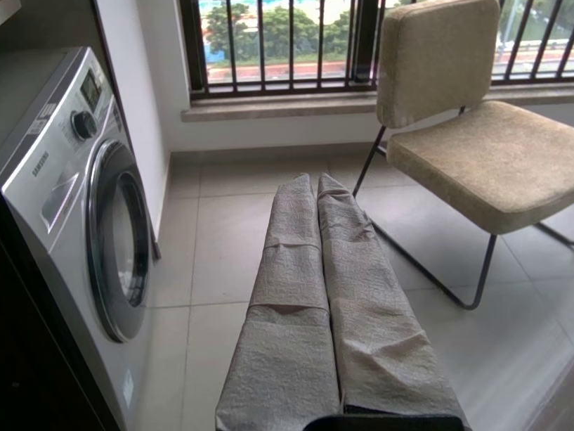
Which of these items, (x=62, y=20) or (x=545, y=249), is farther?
(x=545, y=249)

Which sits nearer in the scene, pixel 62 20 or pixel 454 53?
pixel 62 20

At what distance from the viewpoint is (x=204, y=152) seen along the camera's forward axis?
82.82 inches

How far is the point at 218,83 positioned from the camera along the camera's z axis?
2.021 metres

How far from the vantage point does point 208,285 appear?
1.564 m

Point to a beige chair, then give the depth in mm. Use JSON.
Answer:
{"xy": [479, 121], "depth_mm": 1699}

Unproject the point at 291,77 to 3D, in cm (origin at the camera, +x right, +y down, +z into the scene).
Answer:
(1.7, -59.8, 203.7)

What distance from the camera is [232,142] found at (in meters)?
2.086

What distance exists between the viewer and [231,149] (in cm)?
210.8

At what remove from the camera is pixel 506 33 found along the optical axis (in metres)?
2.026

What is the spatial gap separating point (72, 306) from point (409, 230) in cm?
130.9

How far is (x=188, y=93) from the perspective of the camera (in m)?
1.940

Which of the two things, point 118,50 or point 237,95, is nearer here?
point 118,50

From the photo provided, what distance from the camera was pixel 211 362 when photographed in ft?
4.405

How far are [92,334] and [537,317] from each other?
1314 millimetres

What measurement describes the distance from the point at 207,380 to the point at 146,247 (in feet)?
1.357

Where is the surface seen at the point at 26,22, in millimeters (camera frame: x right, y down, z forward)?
(-626, -463, 1093)

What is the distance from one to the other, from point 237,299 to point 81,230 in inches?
29.76
